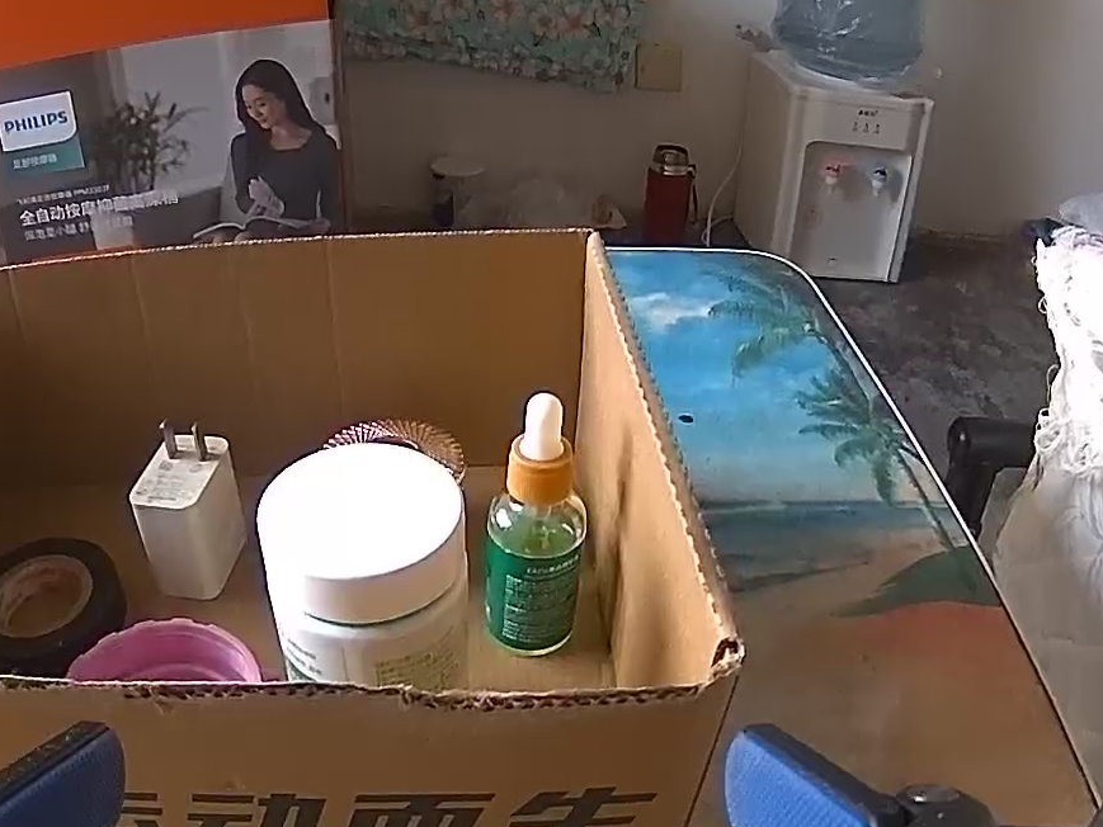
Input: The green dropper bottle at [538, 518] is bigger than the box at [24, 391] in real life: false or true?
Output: False.
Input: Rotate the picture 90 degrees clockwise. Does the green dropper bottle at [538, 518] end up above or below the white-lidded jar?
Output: Below.
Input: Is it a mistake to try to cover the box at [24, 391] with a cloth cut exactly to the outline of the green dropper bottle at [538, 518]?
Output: Yes.
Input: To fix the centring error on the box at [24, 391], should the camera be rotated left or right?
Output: Left.
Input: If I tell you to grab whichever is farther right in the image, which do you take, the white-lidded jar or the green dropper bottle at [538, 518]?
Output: The green dropper bottle.
